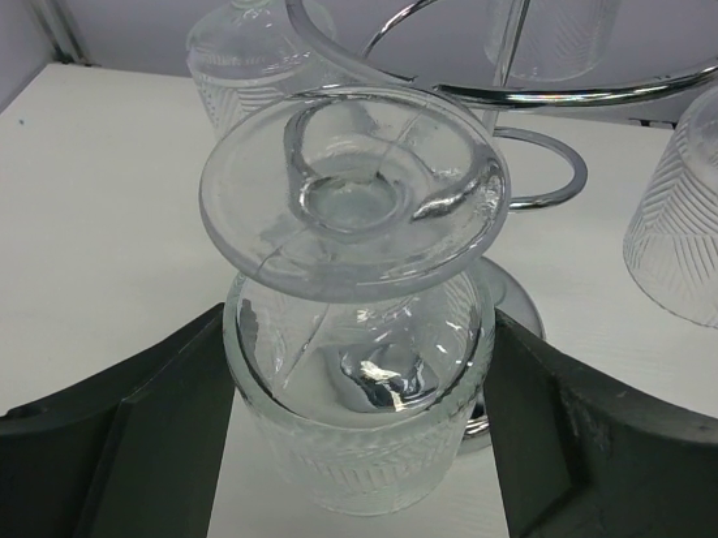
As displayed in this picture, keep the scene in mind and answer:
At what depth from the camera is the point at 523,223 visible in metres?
0.403

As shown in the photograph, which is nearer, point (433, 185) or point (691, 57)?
point (433, 185)

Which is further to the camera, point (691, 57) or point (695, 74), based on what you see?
point (691, 57)

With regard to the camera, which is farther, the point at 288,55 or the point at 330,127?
the point at 288,55

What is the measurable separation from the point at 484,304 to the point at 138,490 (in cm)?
8.1

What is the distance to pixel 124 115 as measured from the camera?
0.490m

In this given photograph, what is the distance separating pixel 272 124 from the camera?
0.104 meters

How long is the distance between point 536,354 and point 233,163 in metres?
0.072

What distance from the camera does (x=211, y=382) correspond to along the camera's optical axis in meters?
0.121

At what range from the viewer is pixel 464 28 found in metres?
0.500

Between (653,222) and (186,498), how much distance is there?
0.189 metres

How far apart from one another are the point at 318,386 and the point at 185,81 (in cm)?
50.1

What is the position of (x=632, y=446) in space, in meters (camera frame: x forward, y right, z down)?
(0.064, 0.034, 0.022)

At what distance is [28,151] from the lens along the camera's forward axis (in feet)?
1.514

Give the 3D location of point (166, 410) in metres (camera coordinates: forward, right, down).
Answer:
(0.093, -0.035, 0.026)

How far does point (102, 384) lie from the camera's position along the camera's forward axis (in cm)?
8.9

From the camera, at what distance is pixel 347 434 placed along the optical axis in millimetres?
107
